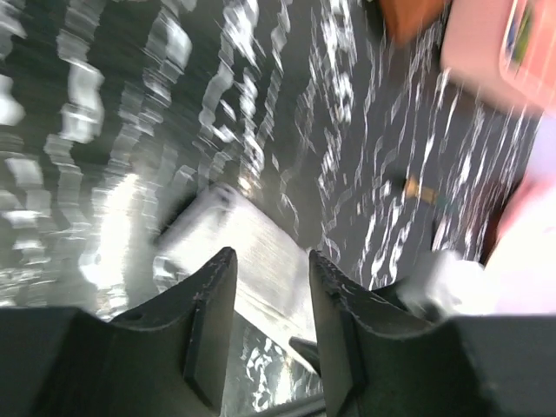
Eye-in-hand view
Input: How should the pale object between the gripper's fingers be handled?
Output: Grip it gently and steadily
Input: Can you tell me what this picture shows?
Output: A black two-fingered gripper reaches toward a pale object on a dark surface with wavy white patterns, with blurry pink and orange-brown items toward the right.
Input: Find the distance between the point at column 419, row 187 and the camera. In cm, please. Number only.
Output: 49.2
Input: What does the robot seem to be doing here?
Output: Reaching for or grasping a pale object
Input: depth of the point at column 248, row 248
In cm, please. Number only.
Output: 31.7
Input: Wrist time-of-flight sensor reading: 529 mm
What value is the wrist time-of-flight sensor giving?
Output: 529 mm
